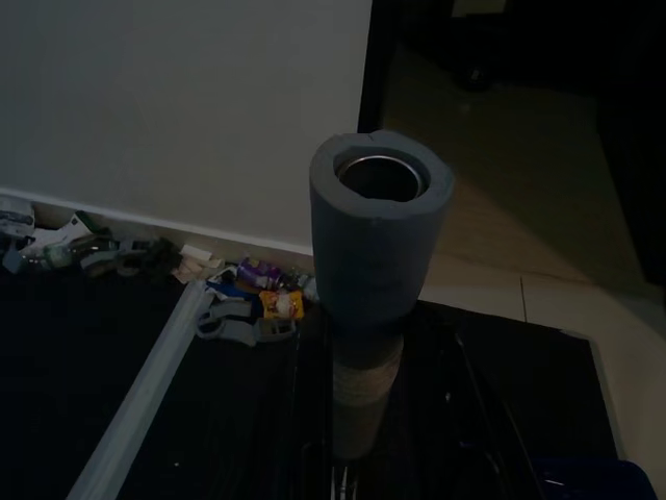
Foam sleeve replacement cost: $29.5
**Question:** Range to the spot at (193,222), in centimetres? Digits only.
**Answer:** 62.9

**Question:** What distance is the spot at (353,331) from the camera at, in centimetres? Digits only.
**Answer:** 9.6

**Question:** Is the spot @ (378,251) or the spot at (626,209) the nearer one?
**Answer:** spot @ (378,251)

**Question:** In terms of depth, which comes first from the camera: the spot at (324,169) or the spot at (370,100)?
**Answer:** spot at (324,169)

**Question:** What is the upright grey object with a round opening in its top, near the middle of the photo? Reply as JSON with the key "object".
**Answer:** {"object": "a hollow tube with a thick grey outer sleeve"}

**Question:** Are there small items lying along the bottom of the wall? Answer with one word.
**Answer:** Yes

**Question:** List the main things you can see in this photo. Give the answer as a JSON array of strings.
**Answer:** ["grey hollow tube", "pale wall", "dark floor covering", "light tiled floor", "long pale strip", "row of small assorted items along the wall", "yellow and red packet"]

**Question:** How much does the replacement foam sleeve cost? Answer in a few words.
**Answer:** $29.5

